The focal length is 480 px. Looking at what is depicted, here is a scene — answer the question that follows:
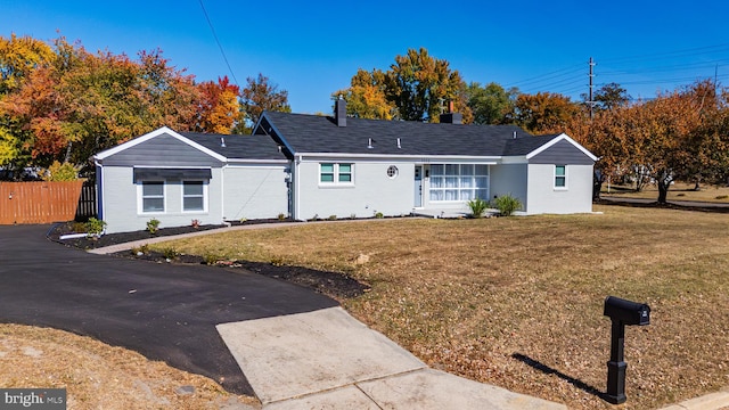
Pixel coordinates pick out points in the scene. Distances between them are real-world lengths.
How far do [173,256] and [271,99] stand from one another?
3777 cm

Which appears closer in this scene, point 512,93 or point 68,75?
point 68,75

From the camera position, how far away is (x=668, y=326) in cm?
731

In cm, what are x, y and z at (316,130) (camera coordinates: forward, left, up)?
(2228, 224, 346)

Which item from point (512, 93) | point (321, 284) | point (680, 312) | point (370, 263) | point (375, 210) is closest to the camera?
point (680, 312)

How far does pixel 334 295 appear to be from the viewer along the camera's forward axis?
344 inches

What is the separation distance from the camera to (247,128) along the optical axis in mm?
45312

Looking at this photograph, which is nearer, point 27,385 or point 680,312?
point 27,385

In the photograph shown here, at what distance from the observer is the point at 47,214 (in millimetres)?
20609

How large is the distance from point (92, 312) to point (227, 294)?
6.99 feet

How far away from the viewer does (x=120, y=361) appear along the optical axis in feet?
17.7

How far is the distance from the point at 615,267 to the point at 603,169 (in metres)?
23.1

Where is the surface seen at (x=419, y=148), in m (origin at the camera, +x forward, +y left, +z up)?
(23.19, -2.66, 2.72)

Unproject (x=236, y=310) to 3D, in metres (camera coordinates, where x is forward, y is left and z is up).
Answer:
(7.70, 2.05, -1.69)

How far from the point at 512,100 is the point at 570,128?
23488 mm

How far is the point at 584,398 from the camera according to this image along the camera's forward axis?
514 centimetres

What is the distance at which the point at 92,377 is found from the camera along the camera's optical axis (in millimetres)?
4727

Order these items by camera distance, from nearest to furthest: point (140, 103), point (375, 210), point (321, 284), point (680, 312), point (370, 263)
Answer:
point (680, 312) < point (321, 284) < point (370, 263) < point (375, 210) < point (140, 103)

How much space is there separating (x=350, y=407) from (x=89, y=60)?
29.1 metres

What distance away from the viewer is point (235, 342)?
6.27 meters

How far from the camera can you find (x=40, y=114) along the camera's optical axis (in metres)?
23.8

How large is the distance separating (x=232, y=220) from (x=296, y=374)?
14852 millimetres

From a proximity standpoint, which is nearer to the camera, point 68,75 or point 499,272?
point 499,272
